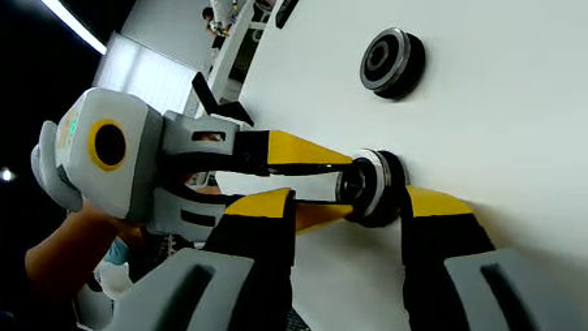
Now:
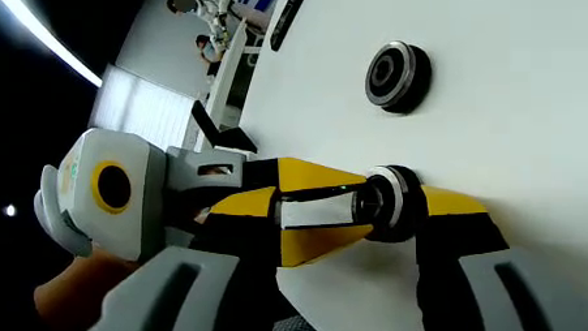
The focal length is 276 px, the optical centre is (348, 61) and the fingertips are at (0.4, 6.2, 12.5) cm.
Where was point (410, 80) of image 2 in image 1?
[402, 67]
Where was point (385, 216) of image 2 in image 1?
[366, 198]
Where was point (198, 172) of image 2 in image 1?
[193, 137]
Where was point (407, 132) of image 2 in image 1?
[396, 118]
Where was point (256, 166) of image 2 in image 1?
[248, 136]
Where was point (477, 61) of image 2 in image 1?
[470, 55]
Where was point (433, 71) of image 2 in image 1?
[427, 60]
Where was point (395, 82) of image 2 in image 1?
[388, 68]
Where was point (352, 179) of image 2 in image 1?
[339, 159]
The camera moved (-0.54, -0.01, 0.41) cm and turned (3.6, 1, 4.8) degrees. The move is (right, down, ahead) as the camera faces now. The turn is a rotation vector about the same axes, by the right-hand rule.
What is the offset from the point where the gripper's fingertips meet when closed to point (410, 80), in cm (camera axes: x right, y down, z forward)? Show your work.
Same point in image 1: (402, 67)
Lens distortion: small
With the camera's turn undone = (402, 67) rotated by (-3.6, -1, -4.8) degrees = (398, 80)
Disparity in x = 398 − 410 = -12 px
Pixels from centre = 398 − 348 = 50 px
Depth = (focal length × move right − pixels from centre × move ahead) ÷ disparity = (276 × (-0.54) − 50 × 0.41) ÷ (-12) = (-149.04 − 20.5) ÷ (-12) = -169.54 ÷ (-12) = 14.1 cm
Right of the camera = (x − centre x) × depth ÷ focal length = (410 − 348) × 14.1 ÷ 276 = 3.2 cm
Down from the camera = (y − centre y) × depth ÷ focal length = (80 − 61) × 14.1 ÷ 276 = 1.0 cm
From the fingertips = (right, down, depth) − fingertips = (3.2, 1.0, 14.1) − (0.4, 6.2, 12.5) = (2.8, -5.2, 1.6) cm
Is that point where the fingertips would close? no
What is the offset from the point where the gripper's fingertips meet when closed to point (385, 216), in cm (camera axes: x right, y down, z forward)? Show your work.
Same point in image 1: (366, 198)
Lens distortion: too large to triangulate
Depth ≈ 11.7 cm
Right of the camera ≈ 1.8 cm
Down from the camera ≈ 7.4 cm
From the fingertips = (right, down, depth) − fingertips = (1.8, 7.4, 11.7) − (0.4, 6.2, 12.5) = (1.4, 1.2, -0.8) cm
Is that point where the fingertips would close? maybe
